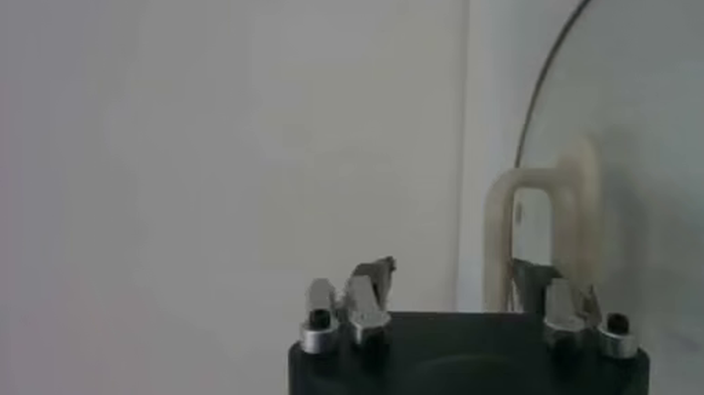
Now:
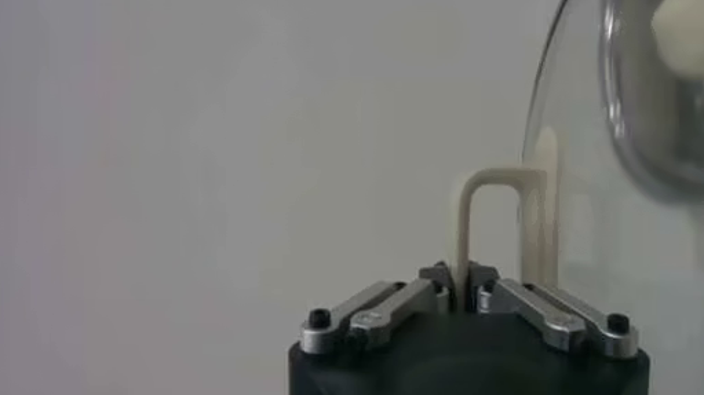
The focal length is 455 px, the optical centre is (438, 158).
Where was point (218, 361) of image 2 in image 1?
out of view
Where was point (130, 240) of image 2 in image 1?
out of view
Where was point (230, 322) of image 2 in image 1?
out of view
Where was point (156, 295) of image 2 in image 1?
out of view
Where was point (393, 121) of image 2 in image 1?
out of view
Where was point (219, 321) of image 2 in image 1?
out of view
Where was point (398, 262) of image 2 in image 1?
[85, 102]
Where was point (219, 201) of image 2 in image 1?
out of view
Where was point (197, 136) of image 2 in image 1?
out of view
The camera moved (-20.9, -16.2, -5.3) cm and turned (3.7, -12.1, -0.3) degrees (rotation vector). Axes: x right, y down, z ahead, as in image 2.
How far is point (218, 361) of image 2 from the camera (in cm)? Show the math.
Match in image 1: out of view, so can't triangulate
Depth by eye: about 60.2 cm
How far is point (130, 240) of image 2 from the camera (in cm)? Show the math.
Match in image 1: out of view, so can't triangulate
Depth by eye: about 61.5 cm
